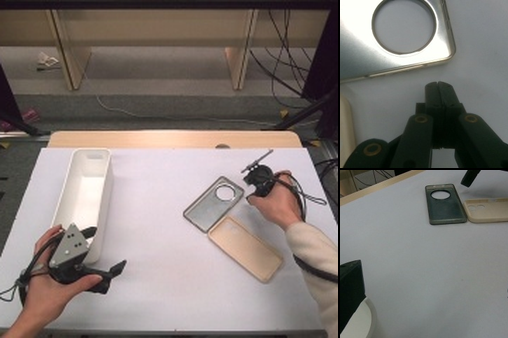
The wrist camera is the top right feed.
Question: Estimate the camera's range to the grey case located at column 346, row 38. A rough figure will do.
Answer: Relative to the camera, the grey case located at column 346, row 38 sits at a depth of 5 inches.

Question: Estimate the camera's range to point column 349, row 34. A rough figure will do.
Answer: Relative to the camera, point column 349, row 34 sits at a depth of 5 inches.

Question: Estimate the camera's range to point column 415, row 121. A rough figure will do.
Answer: Relative to the camera, point column 415, row 121 sits at a depth of 3 inches.

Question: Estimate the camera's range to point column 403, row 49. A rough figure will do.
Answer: Relative to the camera, point column 403, row 49 sits at a depth of 5 inches.

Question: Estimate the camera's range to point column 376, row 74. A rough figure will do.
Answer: Relative to the camera, point column 376, row 74 sits at a depth of 5 inches.

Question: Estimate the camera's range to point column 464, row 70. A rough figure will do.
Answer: Relative to the camera, point column 464, row 70 sits at a depth of 5 inches.

